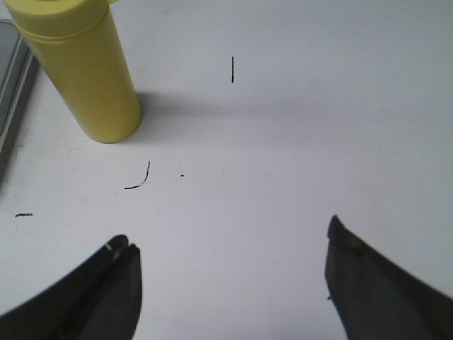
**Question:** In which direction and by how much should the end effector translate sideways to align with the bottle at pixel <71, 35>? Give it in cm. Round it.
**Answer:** left 10 centimeters

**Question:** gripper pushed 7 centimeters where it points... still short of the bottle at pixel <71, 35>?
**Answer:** yes

